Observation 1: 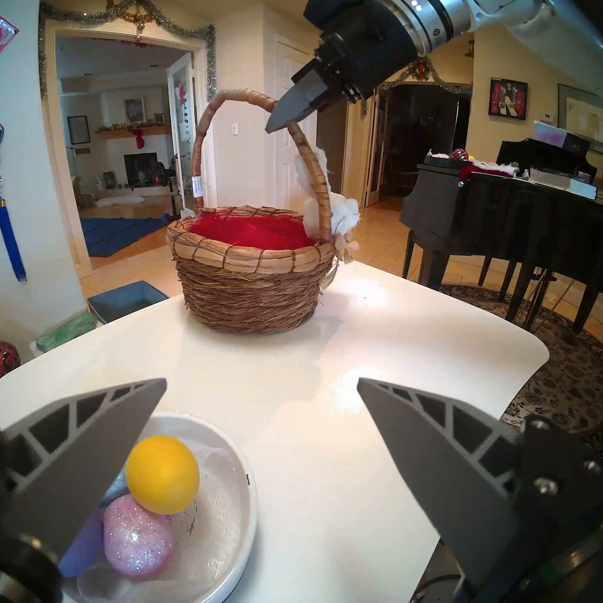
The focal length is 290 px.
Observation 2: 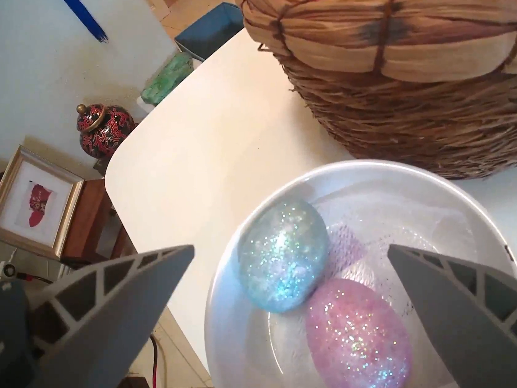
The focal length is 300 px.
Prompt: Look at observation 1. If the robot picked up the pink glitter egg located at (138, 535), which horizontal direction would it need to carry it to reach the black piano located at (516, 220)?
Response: Right.

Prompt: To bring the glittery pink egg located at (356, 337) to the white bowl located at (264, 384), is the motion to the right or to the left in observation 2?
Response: Left.

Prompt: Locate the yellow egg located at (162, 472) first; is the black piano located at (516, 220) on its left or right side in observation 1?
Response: Right.

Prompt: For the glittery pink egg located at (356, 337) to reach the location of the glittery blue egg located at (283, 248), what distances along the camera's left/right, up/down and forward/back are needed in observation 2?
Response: Left by 2.9 cm / up by 2.9 cm / forward by 2.2 cm.

